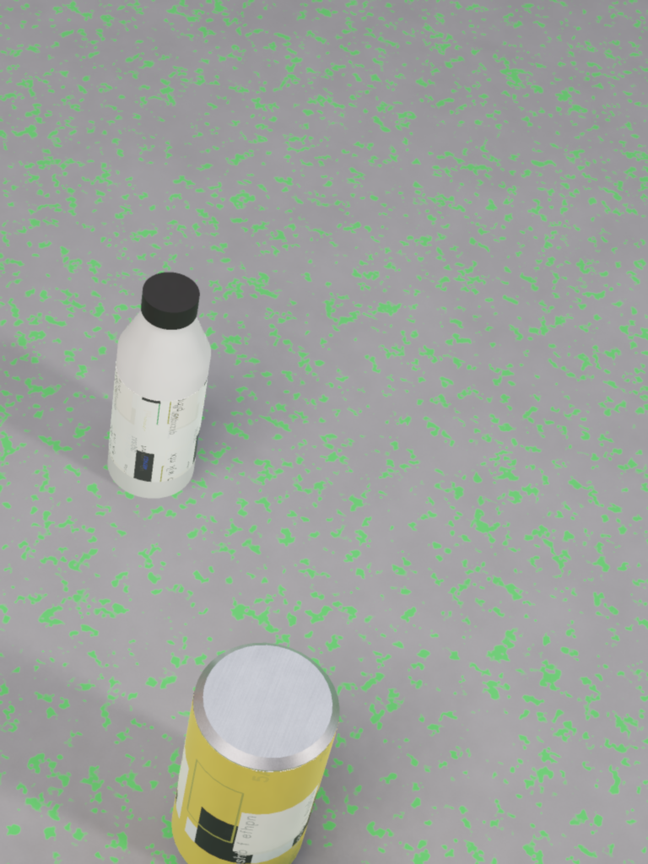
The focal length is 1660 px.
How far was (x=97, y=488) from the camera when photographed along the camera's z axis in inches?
37.68

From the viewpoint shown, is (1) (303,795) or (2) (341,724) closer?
(1) (303,795)

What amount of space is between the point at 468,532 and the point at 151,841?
27.3cm

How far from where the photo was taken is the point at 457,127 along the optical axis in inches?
48.28

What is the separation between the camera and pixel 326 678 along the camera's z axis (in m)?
0.754

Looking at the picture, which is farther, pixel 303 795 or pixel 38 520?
pixel 38 520

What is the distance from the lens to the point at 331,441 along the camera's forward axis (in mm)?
1008

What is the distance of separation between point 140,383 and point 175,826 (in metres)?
0.233

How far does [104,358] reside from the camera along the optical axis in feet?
3.358

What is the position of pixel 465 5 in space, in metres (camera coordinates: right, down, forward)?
(0.113, -0.341, 1.331)

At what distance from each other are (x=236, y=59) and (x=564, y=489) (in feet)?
1.446

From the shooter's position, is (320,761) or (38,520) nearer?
(320,761)

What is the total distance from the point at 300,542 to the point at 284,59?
1.484 ft

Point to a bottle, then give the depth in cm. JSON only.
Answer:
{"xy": [159, 390], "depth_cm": 88.8}

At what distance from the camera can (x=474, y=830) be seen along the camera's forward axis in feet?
2.791

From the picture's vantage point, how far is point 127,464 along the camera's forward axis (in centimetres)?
94.1

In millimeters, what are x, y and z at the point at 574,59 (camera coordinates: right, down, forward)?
(196, -292, 1305)

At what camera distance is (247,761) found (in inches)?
28.38
